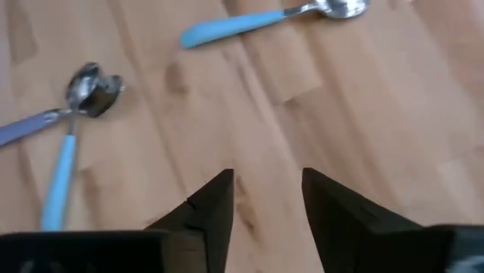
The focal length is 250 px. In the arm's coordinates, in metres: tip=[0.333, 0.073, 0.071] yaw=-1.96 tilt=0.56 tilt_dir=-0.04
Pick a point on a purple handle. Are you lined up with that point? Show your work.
Purple handle: at (23, 128)
Where the gripper would land: (281, 178)
Gap right in the image: about -0.231 m
Gap up in the image: about 0.042 m
Image right, in the arm's axes = (cos(yaw), sin(yaw)) = (cos(-1.96), sin(-1.96)) = (-0.379, -0.925)
Image up, in the arm's axes = (-sin(yaw), cos(yaw)) = (0.925, -0.379)
Move = gap right * image right + gap up * image up = -0.231 * (-0.379, -0.925) + 0.042 * (0.925, -0.379) = (0.126, 0.198) m
Target = tip + move = (0.333, 0.073) + (0.126, 0.198) = (0.459, 0.271) m
Length of the move = sqrt(0.126^2 + 0.198^2) = 0.235 m
Lined up (within 0.02 m)? 0.235 >= 0.02, so no
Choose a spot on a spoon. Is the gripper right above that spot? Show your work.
Spoon: at (207, 31)
Where the gripper would land: (281, 178)
Gap right in the image: about -0.058 m
Gap up in the image: about 0.119 m
Image right, in the arm's axes = (cos(yaw), sin(yaw)) = (cos(-1.96), sin(-1.96)) = (-0.379, -0.925)
Image up, in the arm's axes = (-sin(yaw), cos(yaw)) = (0.925, -0.379)
Move = gap right * image right + gap up * image up = -0.058 * (-0.379, -0.925) + 0.119 * (0.925, -0.379) = (0.132, 0.009) m
Target = tip + move = (0.333, 0.073) + (0.132, 0.009) = (0.465, 0.082) m
Length of the move = sqrt(0.132^2 + 0.009^2) = 0.132 m
Lined up (within 0.02 m)? 0.132 >= 0.02, so no
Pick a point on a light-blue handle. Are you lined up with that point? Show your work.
Light-blue handle: at (57, 194)
Where the gripper would land: (281, 178)
Gap right in the image: about -0.189 m
Gap up in the image: about -0.016 m
Image right, in the arm's axes = (cos(yaw), sin(yaw)) = (cos(-1.96), sin(-1.96)) = (-0.379, -0.925)
Image up, in the arm's axes = (-sin(yaw), cos(yaw)) = (0.925, -0.379)
Move = gap right * image right + gap up * image up = -0.189 * (-0.379, -0.925) + (-0.016) * (0.925, -0.379) = (0.057, 0.181) m
Target = tip + move = (0.333, 0.073) + (0.057, 0.181) = (0.390, 0.254) m
Length of the move = sqrt(0.057^2 + 0.181^2) = 0.190 m
Lined up (within 0.02 m)? 0.190 >= 0.02, so no
